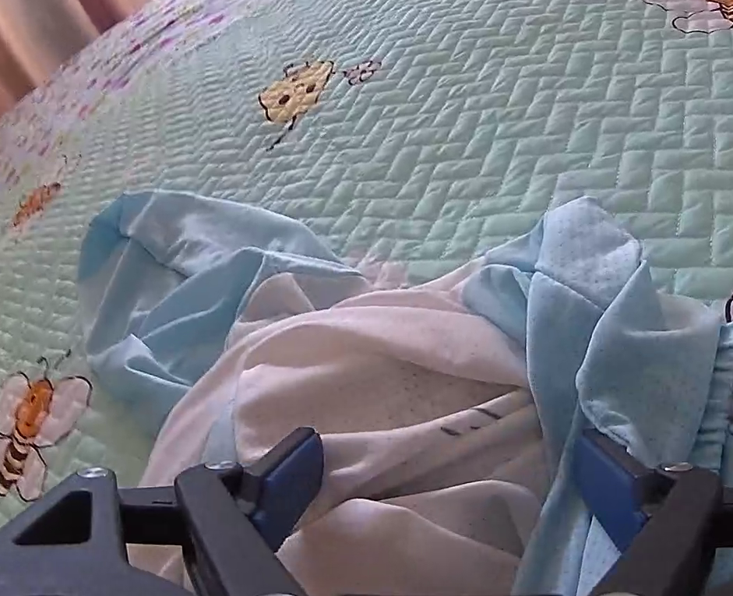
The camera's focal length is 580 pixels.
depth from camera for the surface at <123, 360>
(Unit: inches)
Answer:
Around 11.4 inches.
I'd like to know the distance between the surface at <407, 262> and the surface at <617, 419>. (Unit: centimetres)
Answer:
Around 16.3 centimetres.
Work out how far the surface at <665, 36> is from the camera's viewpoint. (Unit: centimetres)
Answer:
Around 30.8 centimetres.
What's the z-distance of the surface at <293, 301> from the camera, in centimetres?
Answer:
Around 23.8 centimetres.
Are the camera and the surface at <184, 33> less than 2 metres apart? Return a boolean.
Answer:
True
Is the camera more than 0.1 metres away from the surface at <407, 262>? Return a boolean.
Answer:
True
